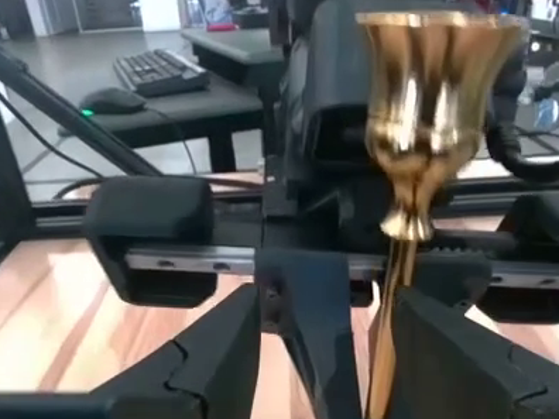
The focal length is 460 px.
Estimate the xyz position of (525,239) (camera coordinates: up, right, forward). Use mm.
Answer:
(-10, 85, 158)

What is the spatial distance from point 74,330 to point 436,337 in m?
0.397

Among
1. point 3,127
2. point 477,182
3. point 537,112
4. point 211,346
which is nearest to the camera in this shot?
point 211,346

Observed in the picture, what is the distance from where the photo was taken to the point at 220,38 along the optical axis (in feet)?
3.454

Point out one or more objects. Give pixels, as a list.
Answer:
- gold stem (388, 336)

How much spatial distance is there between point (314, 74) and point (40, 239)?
1.734ft

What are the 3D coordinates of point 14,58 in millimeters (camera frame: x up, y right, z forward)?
(155, -272, 478)

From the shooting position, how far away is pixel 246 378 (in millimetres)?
86

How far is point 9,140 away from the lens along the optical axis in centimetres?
52.4

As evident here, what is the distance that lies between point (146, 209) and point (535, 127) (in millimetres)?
3489

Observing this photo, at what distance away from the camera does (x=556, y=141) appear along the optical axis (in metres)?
3.053

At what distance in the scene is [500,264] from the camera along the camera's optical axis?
15.6 centimetres

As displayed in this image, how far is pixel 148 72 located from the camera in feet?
3.121

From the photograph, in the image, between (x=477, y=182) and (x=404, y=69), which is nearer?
(x=404, y=69)

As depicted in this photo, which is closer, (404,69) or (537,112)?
(404,69)

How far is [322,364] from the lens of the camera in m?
0.122

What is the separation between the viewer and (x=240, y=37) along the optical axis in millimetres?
1044

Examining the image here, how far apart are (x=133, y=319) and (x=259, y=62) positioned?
587 mm
